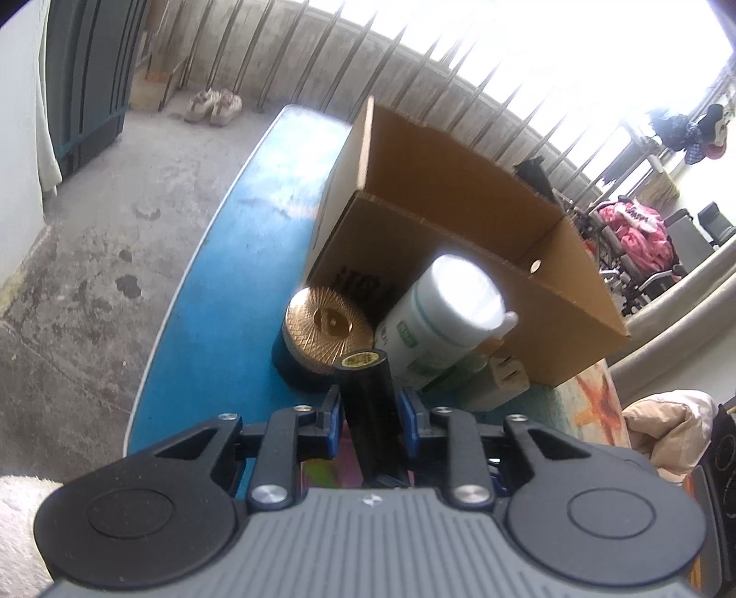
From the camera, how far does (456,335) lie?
0.560 ft

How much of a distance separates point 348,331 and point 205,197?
95.3 centimetres

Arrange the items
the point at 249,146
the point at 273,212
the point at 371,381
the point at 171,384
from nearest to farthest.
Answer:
the point at 371,381 < the point at 171,384 < the point at 273,212 < the point at 249,146

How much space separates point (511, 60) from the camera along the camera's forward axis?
3.974ft

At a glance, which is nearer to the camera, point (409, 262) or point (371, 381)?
point (371, 381)

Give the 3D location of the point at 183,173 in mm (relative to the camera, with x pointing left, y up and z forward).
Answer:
(612, 432, 955)

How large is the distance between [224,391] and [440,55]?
1688 mm

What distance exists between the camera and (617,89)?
1115mm

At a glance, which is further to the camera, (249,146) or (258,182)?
(249,146)

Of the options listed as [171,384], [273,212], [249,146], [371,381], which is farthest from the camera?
[249,146]

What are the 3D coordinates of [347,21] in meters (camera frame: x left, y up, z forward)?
(0.102, 1.336, 1.217)

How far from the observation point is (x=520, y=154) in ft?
5.047

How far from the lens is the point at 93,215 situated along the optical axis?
0.699m

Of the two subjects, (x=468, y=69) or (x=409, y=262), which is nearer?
(x=409, y=262)

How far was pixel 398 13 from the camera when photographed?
1.162 meters

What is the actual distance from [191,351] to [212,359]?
0.048 ft

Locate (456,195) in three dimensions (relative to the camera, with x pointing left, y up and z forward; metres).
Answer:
(-0.106, 0.132, 0.393)

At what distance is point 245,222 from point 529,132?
5.542 feet

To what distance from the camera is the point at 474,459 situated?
6.9 centimetres

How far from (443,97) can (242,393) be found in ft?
5.499

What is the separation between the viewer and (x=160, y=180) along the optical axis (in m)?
0.890

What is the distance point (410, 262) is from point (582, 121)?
1785 millimetres

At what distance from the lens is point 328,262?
0.705 feet
